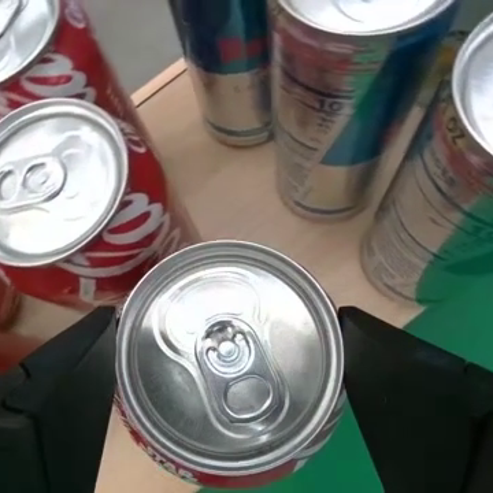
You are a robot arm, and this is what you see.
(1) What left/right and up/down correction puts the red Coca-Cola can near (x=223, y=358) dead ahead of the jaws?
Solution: 0.2 cm left; 0.3 cm down
